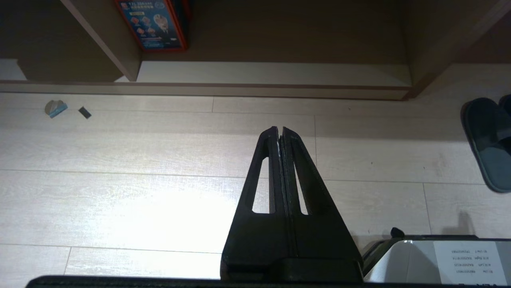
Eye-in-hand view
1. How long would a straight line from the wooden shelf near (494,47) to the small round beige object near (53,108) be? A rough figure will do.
141 centimetres.
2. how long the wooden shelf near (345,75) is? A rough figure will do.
77 centimetres.
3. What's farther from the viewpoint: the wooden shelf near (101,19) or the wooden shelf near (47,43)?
The wooden shelf near (47,43).
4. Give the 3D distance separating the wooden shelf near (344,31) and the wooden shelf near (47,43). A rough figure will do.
91 centimetres.
